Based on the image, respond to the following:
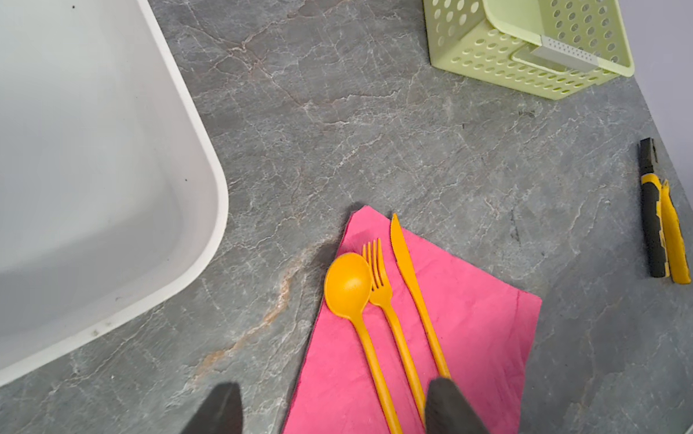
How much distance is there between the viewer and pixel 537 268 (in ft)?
1.326

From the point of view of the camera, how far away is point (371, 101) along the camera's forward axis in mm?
352

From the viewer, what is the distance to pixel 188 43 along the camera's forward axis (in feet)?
0.931

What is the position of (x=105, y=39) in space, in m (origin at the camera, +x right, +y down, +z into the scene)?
(-0.164, -0.113, 0.249)

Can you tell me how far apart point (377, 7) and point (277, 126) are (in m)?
0.172

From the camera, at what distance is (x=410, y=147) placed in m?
0.362

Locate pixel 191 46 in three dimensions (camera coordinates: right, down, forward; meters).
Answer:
(-0.119, -0.123, 0.285)

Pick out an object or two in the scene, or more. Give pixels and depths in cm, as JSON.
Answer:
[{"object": "white tub", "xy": [180, 97], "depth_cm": 20.8}]

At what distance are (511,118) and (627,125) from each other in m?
0.224

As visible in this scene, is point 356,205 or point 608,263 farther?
point 608,263

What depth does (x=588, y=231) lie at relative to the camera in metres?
0.454

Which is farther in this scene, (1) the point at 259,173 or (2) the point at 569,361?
(2) the point at 569,361

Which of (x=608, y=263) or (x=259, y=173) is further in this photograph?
(x=608, y=263)

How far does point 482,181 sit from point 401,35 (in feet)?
0.521

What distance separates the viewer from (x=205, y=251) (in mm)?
200

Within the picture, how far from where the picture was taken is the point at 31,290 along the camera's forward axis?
0.213 metres

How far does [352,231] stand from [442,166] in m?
0.121

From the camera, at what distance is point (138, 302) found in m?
0.183
